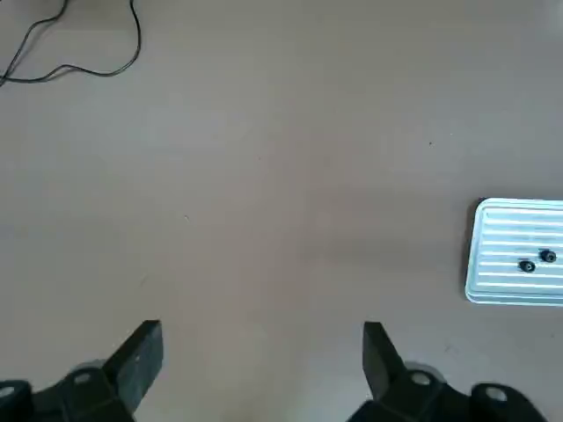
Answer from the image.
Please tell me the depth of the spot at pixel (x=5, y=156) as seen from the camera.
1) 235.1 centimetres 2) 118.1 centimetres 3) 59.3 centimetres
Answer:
3
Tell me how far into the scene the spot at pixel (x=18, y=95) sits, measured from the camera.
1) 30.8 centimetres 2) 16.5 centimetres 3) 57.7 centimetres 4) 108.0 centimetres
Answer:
3
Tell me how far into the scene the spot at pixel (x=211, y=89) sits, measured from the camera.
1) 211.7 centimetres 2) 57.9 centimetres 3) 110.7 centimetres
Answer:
2
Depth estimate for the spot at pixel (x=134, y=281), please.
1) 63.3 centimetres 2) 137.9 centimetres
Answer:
1
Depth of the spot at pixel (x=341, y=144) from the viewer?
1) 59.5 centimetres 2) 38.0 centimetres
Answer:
1
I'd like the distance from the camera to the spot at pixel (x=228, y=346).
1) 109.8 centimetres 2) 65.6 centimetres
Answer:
2
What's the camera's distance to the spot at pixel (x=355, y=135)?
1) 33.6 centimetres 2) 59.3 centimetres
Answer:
2
